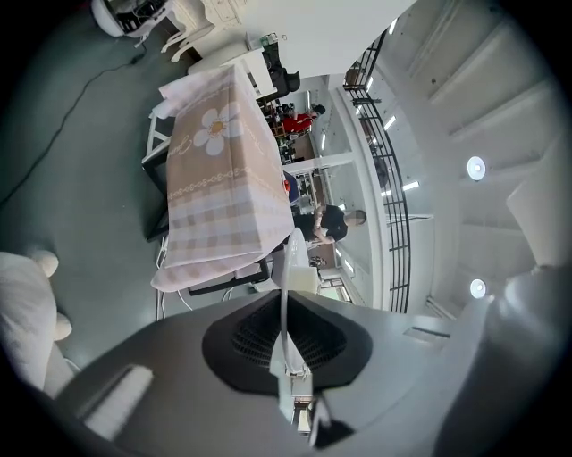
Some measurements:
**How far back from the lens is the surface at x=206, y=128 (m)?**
0.306 m.

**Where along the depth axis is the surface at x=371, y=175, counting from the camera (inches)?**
111.8 in.

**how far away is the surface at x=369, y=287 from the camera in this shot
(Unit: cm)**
335.1 cm.

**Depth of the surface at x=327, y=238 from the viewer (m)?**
1.765 m.

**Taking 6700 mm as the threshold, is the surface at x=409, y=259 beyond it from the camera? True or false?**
False.

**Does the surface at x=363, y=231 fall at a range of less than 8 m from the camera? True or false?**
True.

